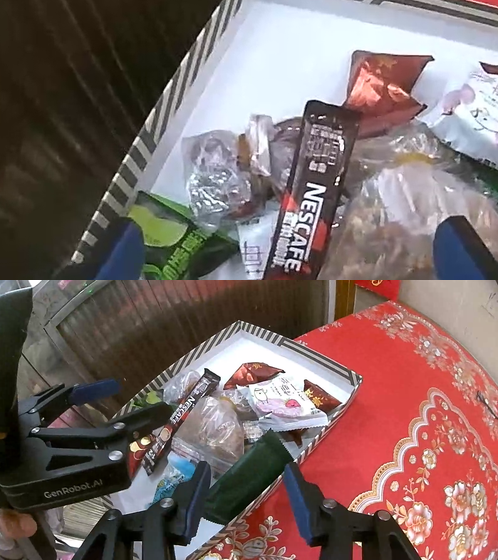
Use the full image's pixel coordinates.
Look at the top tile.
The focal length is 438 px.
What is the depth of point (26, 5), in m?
0.270
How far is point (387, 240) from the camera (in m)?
0.160
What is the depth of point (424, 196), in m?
0.160
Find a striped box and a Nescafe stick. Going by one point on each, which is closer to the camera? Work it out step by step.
Striped box: pixel (185, 71), depth ≈ 23.7 cm
Nescafe stick: pixel (289, 262), depth ≈ 17.1 cm
Compare the depths: 17.1 < 23.7
Closer: Nescafe stick
